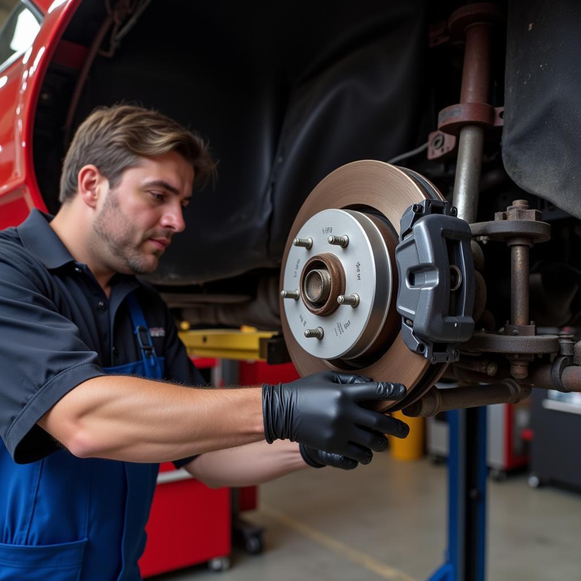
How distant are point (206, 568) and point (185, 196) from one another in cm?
209

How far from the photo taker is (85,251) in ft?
2.97

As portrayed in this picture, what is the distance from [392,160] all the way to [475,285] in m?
0.32

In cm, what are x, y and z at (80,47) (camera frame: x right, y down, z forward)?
(-35, -40, 93)

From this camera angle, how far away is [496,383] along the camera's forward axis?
666mm

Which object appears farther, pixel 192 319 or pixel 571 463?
pixel 571 463

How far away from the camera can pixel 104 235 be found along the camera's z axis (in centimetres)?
88

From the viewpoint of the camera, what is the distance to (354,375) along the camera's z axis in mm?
596

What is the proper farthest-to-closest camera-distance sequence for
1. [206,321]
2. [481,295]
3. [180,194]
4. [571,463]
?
1. [571,463]
2. [206,321]
3. [180,194]
4. [481,295]

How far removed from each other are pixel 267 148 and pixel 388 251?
0.57 metres

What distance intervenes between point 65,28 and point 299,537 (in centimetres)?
249

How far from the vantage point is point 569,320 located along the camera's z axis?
1.03 m

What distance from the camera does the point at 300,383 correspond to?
1.96 feet

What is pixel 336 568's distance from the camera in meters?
2.34

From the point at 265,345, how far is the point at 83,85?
0.65 metres

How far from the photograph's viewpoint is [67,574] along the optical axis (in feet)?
2.57

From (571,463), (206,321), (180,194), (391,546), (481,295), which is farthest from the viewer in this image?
(571,463)

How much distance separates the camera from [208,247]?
114 cm

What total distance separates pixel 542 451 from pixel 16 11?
3378 millimetres

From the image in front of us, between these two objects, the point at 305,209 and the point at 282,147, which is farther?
the point at 282,147

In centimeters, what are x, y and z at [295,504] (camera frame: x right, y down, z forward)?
(3, 122, 319)

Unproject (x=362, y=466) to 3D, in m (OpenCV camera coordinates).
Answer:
(0.53, 1.29, 4.12)
